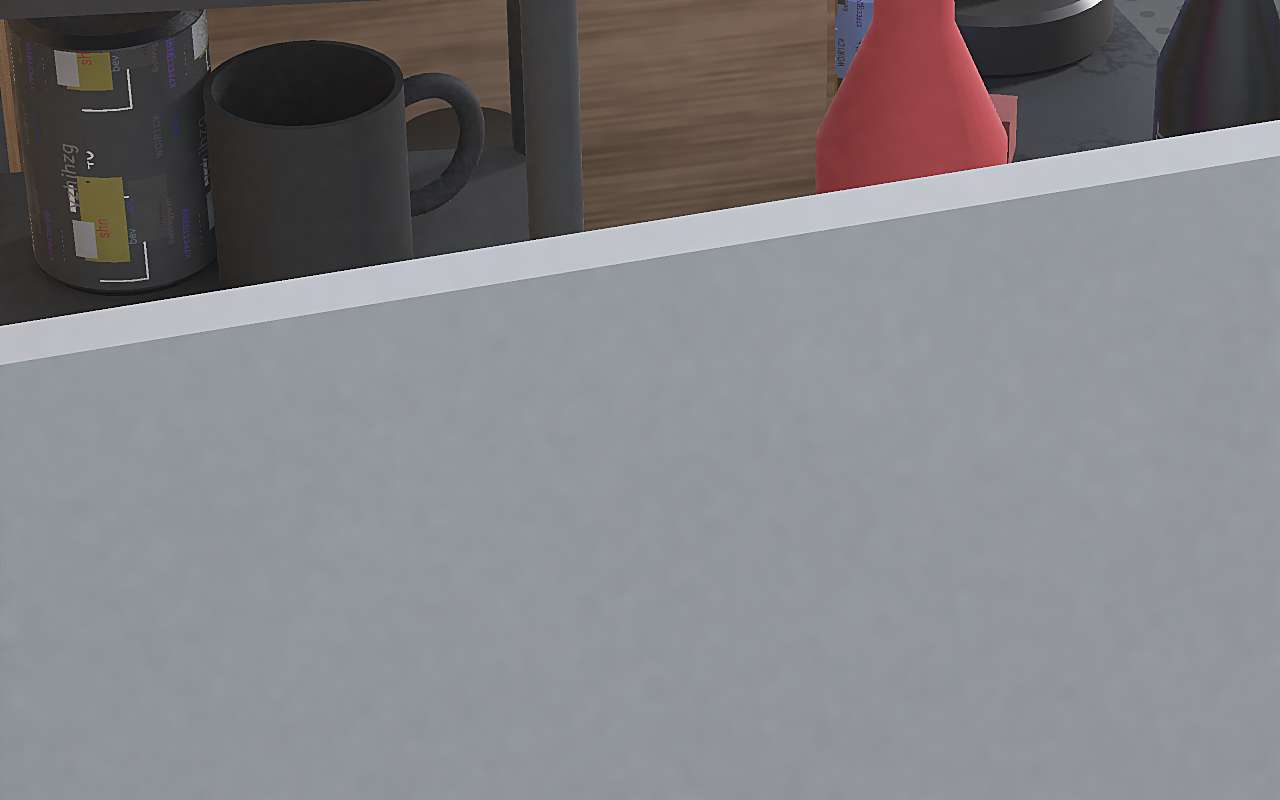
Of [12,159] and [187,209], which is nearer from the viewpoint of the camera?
[187,209]

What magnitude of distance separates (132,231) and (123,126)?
0.044 m

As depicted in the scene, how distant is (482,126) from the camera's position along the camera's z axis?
1517mm

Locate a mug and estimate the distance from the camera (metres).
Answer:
[322, 170], 1.450 metres

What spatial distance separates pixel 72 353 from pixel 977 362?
255 millimetres

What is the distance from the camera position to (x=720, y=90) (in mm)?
1756

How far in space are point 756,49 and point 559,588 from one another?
68.8 centimetres

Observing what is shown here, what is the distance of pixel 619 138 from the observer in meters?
1.757

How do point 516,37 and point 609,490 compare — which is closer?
point 609,490

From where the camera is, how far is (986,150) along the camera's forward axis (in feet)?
5.040

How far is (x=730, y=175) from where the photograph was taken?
177.9 centimetres

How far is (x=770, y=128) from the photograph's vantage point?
177.1 cm

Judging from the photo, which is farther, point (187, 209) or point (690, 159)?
point (690, 159)

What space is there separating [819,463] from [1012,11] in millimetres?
938

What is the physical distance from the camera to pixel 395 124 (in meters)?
1.465

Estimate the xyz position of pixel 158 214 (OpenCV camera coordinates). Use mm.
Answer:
(-182, -70, 1486)

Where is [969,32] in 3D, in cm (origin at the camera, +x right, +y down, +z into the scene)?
(16.8, -18.7, 200.2)

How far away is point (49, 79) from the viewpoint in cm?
145.8
